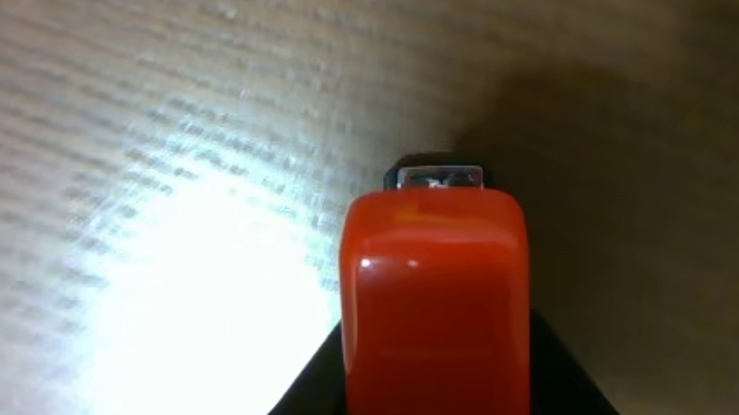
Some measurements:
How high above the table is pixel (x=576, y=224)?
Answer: 0.0 centimeters
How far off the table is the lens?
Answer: 9.7 centimeters
